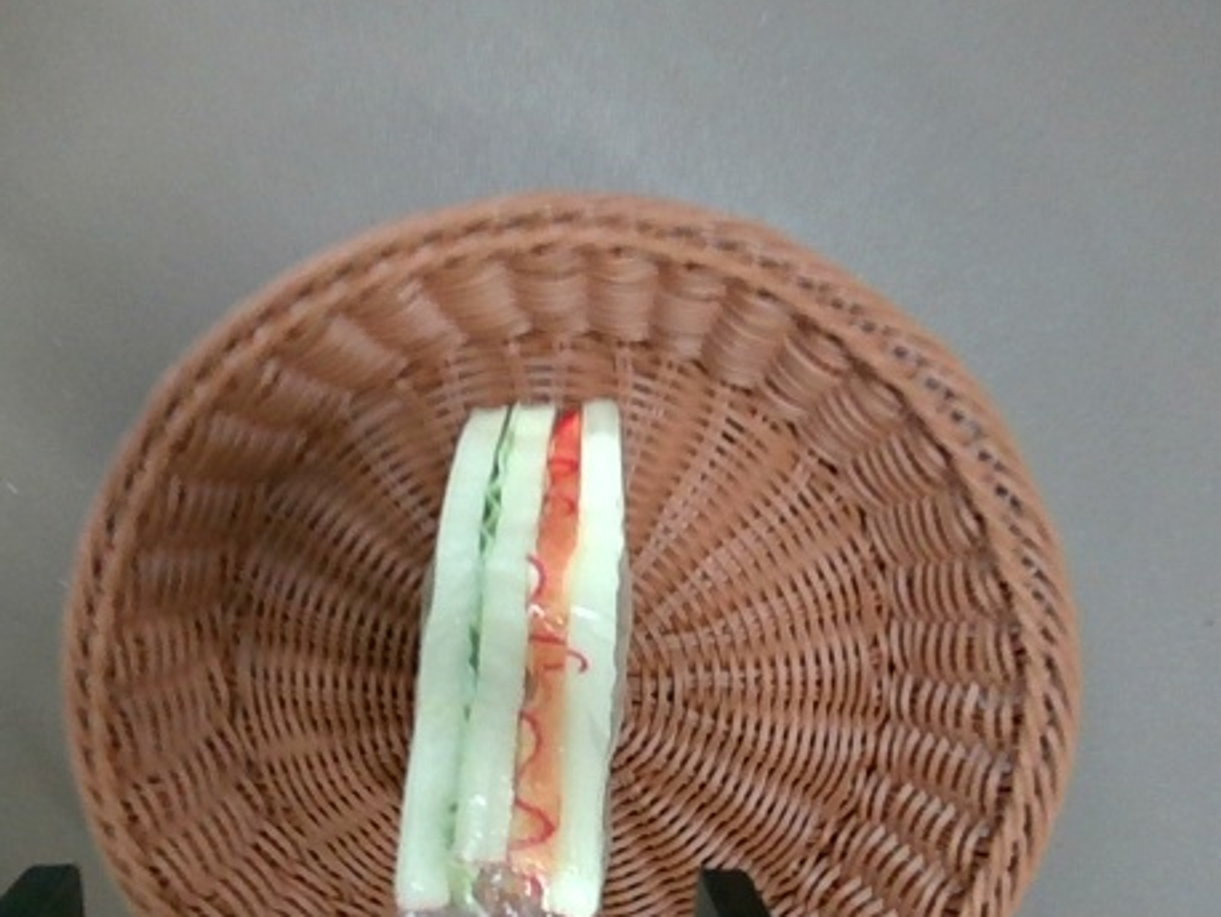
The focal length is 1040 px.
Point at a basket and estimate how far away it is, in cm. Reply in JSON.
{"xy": [254, 510], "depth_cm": 33.2}
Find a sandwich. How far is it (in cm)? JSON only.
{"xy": [518, 670], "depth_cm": 25.0}
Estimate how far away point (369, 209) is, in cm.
32.9
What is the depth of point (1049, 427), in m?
0.331
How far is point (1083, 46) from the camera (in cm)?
30.9
